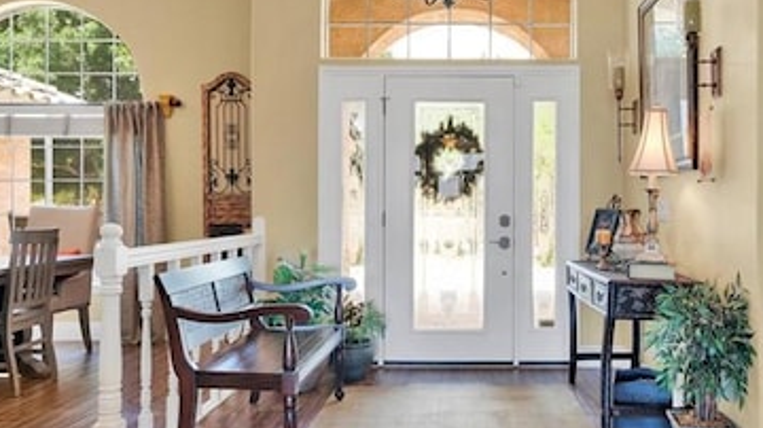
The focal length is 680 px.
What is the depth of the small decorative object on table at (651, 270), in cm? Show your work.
Edge pixels: (627, 268), (675, 271)
Physical size ~ 23.1 cm
Size in pixels = sqrt((675 - 627)**2 + (271 - 268)**2) = 48 px
Distance from the camera = focal length * physical size / size in pixels = 680 * 23.1 / 48 = 327.3 cm
